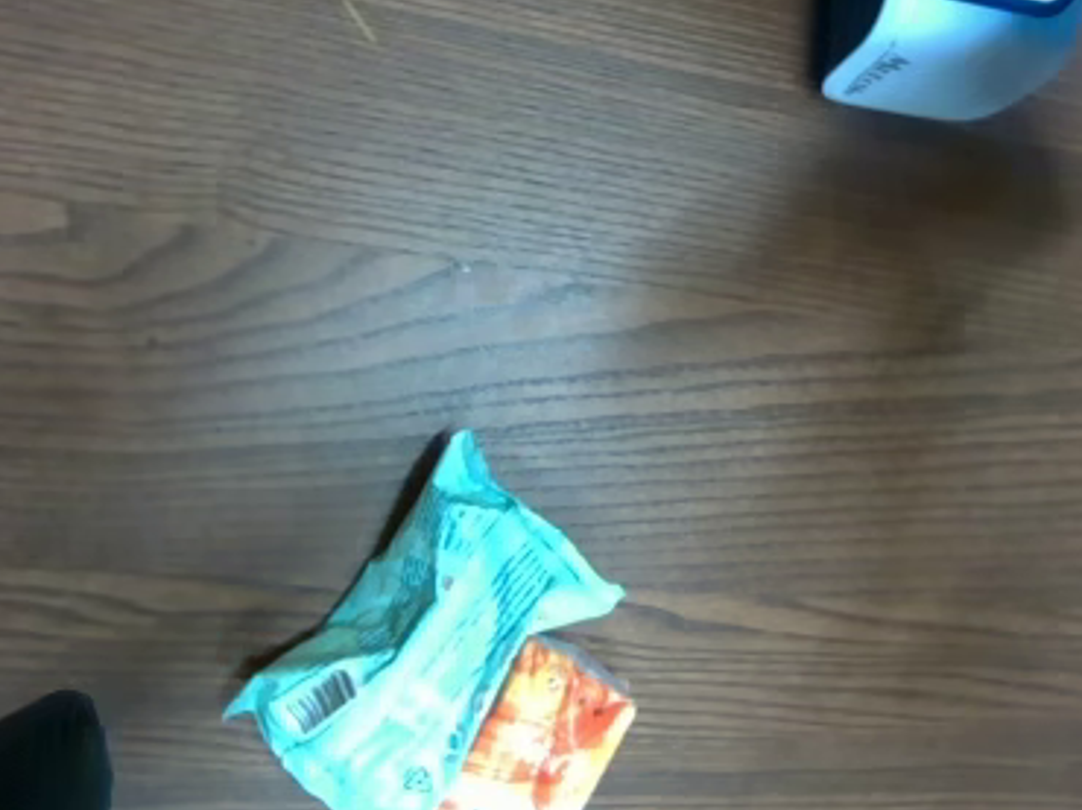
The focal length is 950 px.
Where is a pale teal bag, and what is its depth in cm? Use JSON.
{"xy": [372, 700], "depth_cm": 32.0}
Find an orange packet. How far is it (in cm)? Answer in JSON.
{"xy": [562, 717], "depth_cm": 34.1}
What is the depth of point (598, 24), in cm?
37.3
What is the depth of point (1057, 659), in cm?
44.6
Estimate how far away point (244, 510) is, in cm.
33.4
